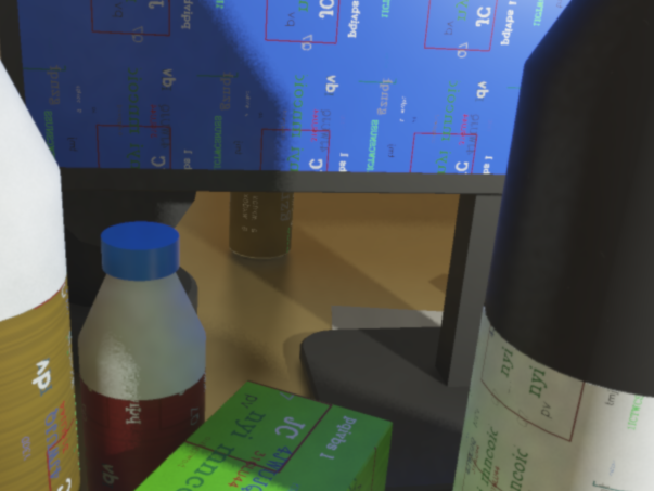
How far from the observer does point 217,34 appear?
1.241ft

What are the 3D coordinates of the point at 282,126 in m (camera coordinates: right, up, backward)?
(-0.022, 0.058, -0.400)

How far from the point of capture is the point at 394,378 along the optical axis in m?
0.496

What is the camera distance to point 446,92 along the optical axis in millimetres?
409

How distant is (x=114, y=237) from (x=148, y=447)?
0.086m

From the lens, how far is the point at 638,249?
205mm

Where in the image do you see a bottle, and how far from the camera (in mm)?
(138, 364), 314 mm

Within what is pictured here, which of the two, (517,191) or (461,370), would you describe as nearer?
(517,191)

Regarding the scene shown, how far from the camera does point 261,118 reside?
1.303 ft

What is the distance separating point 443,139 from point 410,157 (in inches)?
0.75

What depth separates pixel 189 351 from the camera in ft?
1.067

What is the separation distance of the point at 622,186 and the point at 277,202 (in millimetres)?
469

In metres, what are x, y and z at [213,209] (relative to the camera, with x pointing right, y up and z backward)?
(-0.110, 0.034, -0.785)

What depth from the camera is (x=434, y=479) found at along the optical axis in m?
0.407

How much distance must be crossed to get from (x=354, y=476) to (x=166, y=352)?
8.7cm

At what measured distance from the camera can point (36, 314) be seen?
256 mm

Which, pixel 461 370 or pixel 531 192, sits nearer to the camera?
pixel 531 192
